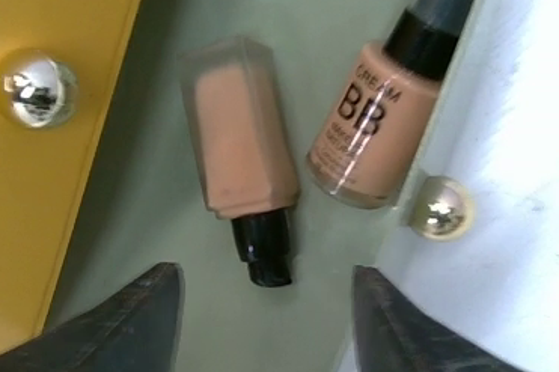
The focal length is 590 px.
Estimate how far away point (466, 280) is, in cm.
25.2
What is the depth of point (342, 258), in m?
0.263
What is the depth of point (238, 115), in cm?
23.3
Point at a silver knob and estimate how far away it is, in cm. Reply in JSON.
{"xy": [33, 86], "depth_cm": 15.8}
